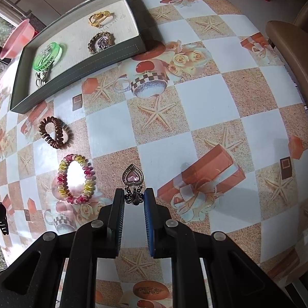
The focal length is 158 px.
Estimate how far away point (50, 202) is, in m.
0.235
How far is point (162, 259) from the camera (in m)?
0.167
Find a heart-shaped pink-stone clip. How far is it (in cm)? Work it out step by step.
Pixel: (132, 178)
Opposite edges: (123, 184), (143, 184)
Apparent size = 143 − 123 = 20 px
True size ≈ 1.6 cm
Depth = focal length × true size ÷ apparent size = 158 × 1.6 ÷ 20 = 12.6 cm
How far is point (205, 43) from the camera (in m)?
0.171
